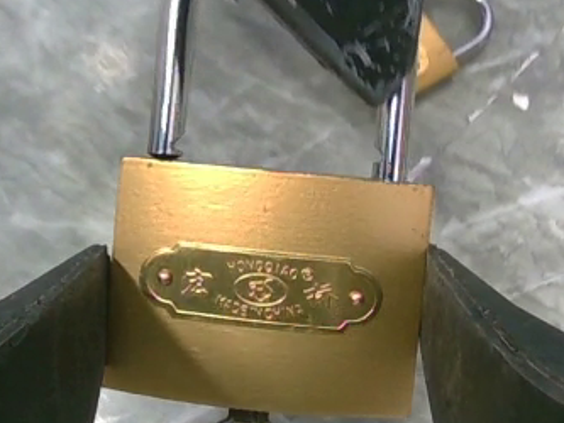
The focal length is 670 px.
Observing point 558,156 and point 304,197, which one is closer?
point 304,197

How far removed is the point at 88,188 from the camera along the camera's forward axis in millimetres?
235

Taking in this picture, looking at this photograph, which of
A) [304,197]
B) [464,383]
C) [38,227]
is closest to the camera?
[464,383]

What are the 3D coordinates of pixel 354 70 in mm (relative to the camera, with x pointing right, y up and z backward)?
(14, 27, -127)

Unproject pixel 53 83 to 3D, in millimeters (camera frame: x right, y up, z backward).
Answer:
(-84, 47, -243)

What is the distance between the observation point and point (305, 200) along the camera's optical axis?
13.6cm

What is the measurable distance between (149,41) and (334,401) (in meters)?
0.162

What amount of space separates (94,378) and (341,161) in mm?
132

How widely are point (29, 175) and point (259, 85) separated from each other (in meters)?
0.088

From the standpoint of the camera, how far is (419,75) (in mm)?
235

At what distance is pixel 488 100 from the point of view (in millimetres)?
247

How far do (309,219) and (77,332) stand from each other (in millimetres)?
49

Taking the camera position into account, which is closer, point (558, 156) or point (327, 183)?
point (327, 183)

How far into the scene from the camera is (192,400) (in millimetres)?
139

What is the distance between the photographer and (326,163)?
0.240 meters

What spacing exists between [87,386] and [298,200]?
0.180 feet

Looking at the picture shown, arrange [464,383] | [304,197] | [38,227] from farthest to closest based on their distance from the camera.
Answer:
[38,227], [304,197], [464,383]

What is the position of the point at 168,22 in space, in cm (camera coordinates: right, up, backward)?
(-2.5, 4.1, -14.3)

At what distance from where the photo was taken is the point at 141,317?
13.8 centimetres

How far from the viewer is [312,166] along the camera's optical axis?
23.9cm

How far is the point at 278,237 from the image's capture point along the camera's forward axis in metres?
0.136

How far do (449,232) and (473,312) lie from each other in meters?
0.133

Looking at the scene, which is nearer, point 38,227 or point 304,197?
point 304,197
